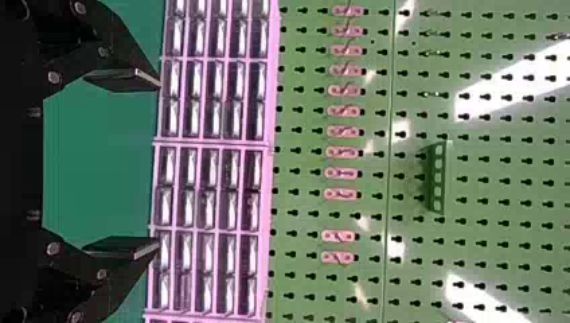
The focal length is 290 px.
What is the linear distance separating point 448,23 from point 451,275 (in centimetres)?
60.0

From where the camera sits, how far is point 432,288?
0.67 metres

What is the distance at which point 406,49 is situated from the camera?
2.288 ft

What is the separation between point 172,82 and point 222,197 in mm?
239

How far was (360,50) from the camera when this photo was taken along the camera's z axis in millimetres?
702

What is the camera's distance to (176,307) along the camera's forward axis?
547mm

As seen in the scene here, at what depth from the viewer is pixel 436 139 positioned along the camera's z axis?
0.69 m

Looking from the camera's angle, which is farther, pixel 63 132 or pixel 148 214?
pixel 148 214

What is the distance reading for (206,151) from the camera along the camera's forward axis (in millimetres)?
559

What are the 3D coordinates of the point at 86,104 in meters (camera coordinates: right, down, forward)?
(-0.287, -0.086, 0.413)

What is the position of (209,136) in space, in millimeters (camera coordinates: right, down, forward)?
(-149, -53, 559)

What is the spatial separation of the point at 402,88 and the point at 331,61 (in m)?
0.18

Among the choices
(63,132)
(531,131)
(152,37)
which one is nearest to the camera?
(63,132)

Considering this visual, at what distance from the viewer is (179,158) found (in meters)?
0.55

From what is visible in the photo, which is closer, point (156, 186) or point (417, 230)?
point (156, 186)

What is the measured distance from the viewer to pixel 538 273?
2.172 feet

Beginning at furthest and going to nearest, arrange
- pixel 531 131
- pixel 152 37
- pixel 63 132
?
pixel 531 131, pixel 152 37, pixel 63 132

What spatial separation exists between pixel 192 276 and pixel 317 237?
11.53 inches

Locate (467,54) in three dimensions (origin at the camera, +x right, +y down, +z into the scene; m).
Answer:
(0.437, -0.265, 0.695)

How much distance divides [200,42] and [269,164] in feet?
0.92

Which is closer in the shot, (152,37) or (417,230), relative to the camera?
(152,37)

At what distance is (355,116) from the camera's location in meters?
0.70

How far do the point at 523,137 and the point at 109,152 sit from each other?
0.87 meters
